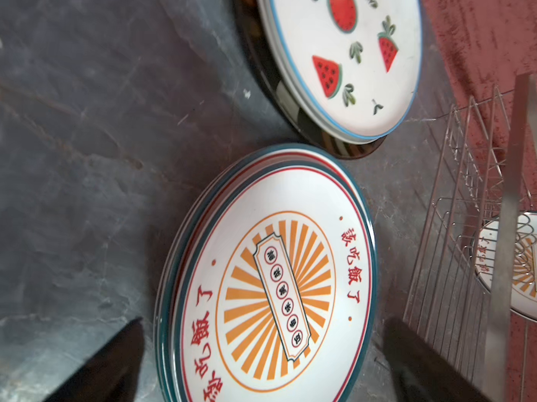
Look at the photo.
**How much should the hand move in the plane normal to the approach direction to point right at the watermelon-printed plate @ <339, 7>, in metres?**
0.066 metres to the right and 0.116 metres up

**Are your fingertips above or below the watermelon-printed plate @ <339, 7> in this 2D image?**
Below

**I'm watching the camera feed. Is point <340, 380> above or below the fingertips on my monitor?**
Below

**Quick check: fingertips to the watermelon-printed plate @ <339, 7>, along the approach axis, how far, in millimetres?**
Around 200 millimetres

